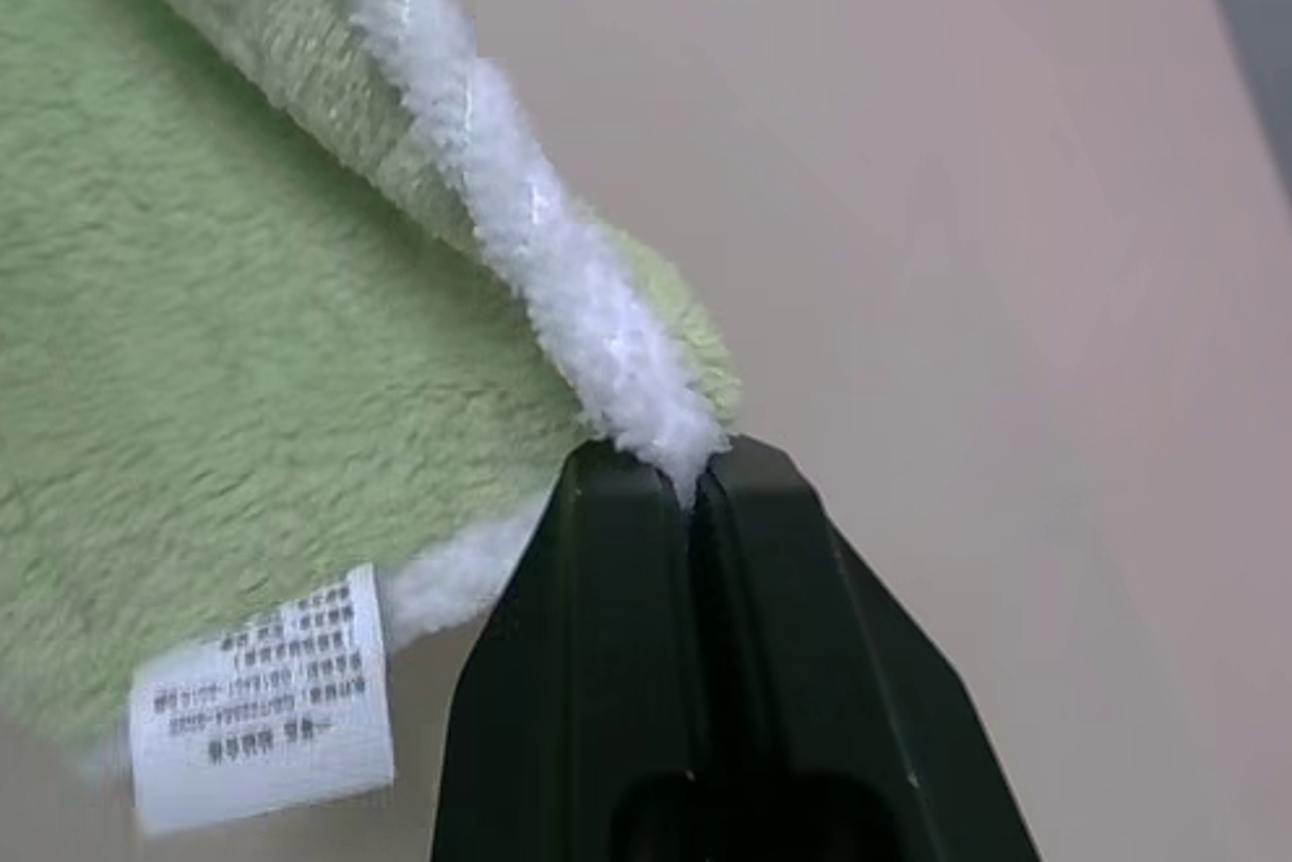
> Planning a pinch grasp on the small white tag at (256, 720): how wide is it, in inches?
0.7
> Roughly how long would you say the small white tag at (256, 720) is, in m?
0.026
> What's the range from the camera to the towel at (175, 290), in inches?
4.2
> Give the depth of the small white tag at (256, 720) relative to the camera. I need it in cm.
9.5
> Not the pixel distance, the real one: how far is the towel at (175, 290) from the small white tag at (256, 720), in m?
0.044
